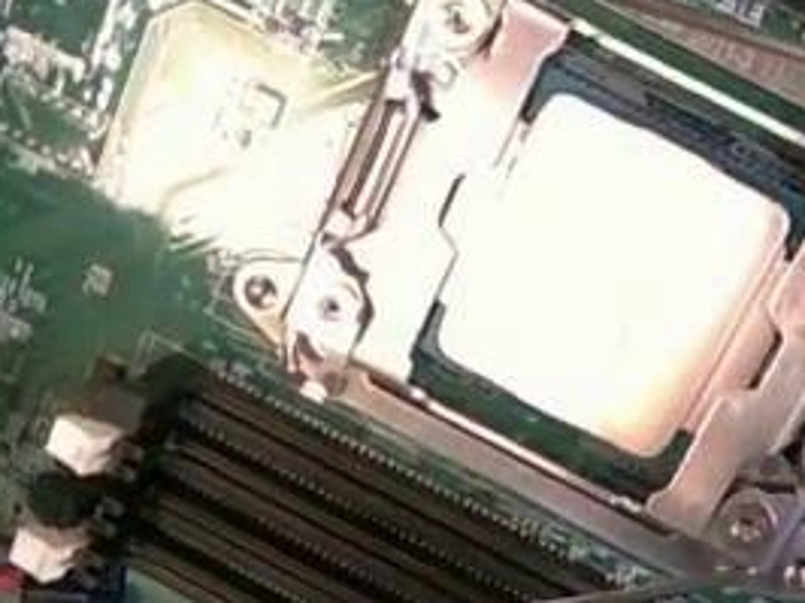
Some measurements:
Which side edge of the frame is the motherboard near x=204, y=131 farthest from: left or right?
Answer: Right
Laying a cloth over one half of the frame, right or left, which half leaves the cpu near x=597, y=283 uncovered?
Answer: Left
